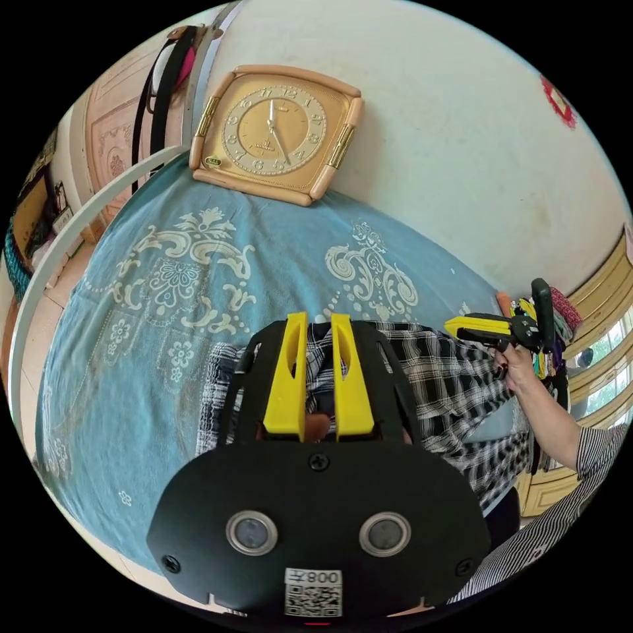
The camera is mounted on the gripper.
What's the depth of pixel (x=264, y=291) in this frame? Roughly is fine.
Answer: 0.30 m
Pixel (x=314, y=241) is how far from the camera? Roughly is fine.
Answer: 0.41 m
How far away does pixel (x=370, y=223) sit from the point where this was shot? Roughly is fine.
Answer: 0.54 m
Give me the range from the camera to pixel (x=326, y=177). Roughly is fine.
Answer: 0.39 m
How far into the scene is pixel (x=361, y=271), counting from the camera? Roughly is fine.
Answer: 0.42 m
